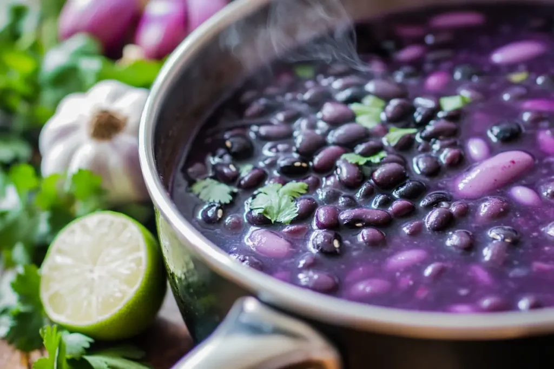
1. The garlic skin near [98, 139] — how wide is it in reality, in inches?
Width-wise, the garlic skin near [98, 139] comes in at 2.0 inches.
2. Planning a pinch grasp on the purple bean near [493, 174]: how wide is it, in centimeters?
The purple bean near [493, 174] is approximately 1.1 centimeters in width.
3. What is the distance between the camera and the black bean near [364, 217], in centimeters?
The distance from the camera to the black bean near [364, 217] is 33.1 centimeters.
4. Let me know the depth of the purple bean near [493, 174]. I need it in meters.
Measured from the camera, the purple bean near [493, 174] is 0.342 meters away.
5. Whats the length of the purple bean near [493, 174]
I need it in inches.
The length of the purple bean near [493, 174] is about 1.1 inches.
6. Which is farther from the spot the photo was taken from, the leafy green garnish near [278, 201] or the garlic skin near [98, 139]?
Of the leafy green garnish near [278, 201] and the garlic skin near [98, 139], the more remote from the camera is the garlic skin.
